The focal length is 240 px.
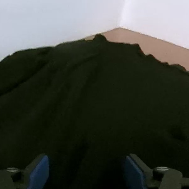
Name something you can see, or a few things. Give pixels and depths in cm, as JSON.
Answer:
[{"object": "garment", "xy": [82, 113], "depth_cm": 23.1}]

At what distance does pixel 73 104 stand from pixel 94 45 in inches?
8.80

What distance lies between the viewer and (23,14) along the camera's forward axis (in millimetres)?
333

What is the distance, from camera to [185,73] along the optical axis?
0.426m

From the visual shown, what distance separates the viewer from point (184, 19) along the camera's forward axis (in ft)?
2.118

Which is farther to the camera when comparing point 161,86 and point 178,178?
point 161,86

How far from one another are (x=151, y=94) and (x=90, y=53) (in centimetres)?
14.2

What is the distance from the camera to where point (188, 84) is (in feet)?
1.186

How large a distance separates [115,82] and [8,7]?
0.601ft

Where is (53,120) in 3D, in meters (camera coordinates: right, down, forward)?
(-0.037, 0.024, 0.210)

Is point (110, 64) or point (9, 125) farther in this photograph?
point (110, 64)

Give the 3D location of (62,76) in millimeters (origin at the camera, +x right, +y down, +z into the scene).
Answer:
(-40, -22, 291)

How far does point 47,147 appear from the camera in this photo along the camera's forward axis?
0.180 m

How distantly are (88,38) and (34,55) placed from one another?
0.250 m

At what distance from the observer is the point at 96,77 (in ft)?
1.041

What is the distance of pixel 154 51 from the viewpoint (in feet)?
1.855

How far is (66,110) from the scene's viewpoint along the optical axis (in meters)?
0.228

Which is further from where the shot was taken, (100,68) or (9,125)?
(100,68)
